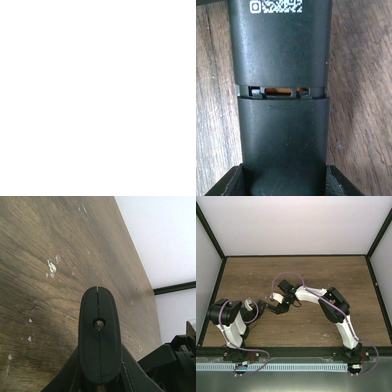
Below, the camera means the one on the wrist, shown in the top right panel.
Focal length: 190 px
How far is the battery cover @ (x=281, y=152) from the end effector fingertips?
Distance is 0.021 m.
